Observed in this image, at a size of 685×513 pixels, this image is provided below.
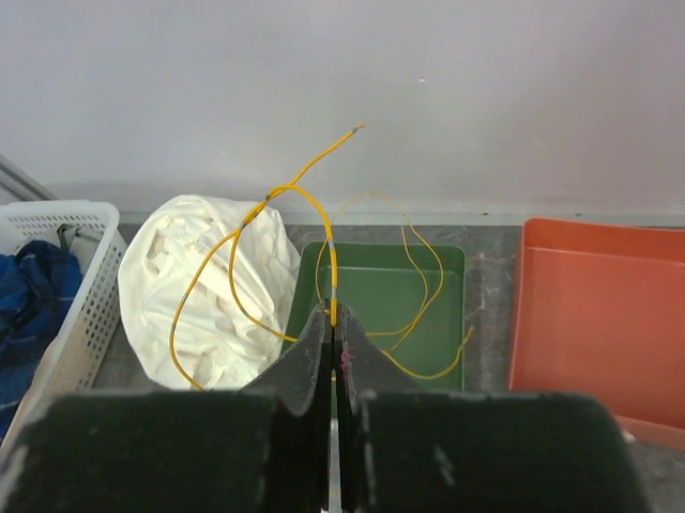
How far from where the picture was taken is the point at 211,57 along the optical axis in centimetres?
39.7

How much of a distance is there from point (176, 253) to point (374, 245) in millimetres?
229

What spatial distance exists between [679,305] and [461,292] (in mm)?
217

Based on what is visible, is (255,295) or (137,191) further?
(137,191)

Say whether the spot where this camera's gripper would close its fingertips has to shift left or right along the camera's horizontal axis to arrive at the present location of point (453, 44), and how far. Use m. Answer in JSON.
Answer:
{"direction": "right", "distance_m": 0.097}

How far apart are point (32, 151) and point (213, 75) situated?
1.115 feet

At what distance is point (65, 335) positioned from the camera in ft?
1.448

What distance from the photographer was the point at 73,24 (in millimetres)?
386

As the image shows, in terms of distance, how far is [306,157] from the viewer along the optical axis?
0.504 metres

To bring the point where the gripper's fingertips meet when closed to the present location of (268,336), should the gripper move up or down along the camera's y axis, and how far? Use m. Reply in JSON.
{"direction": "down", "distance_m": 0.066}

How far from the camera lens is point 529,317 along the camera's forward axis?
45.0 cm

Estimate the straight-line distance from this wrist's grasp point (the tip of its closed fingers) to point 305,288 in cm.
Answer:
33.7

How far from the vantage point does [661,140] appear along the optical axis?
1.321ft

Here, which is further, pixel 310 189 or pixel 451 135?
pixel 310 189

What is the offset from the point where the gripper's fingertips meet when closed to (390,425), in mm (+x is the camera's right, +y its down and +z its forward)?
(6, -8, -116)

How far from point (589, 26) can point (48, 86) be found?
53.6 cm

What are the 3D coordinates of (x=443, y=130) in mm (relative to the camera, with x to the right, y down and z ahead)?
(108, -132, 436)

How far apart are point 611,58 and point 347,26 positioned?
219 mm

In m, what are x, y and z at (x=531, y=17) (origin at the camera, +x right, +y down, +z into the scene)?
(0.148, -0.186, 0.321)

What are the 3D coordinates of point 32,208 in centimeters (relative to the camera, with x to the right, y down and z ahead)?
(-41.8, -6.6, 56.1)

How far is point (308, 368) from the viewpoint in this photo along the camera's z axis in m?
0.090

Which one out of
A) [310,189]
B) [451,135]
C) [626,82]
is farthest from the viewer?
[310,189]

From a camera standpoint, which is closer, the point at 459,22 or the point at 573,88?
the point at 459,22

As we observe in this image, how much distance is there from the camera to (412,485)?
0.097 feet

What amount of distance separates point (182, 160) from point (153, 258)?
0.137 m

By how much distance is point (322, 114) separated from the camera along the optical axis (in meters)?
0.440

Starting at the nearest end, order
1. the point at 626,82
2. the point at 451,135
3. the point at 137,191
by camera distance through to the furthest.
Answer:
1. the point at 626,82
2. the point at 451,135
3. the point at 137,191
